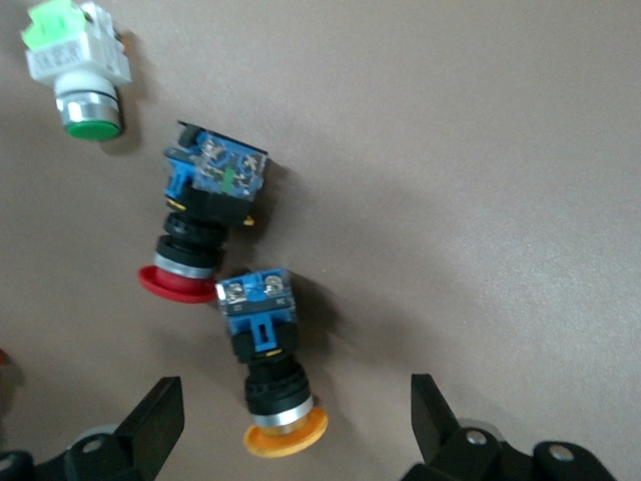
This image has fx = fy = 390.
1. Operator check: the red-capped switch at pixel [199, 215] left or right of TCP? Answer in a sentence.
Relative to the end effector, the red-capped switch at pixel [199, 215] falls on the left.
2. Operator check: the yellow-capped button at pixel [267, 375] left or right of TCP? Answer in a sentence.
Relative to the end effector, the yellow-capped button at pixel [267, 375] falls on the left.
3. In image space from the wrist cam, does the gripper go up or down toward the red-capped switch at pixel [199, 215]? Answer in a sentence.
In this camera frame, the fingers aim at the red-capped switch at pixel [199, 215] once they move up.
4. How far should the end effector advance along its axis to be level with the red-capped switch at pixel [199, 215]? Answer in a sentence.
Only counting the approach direction, the red-capped switch at pixel [199, 215] is forward of the fingertip plane by 1.2 centimeters.
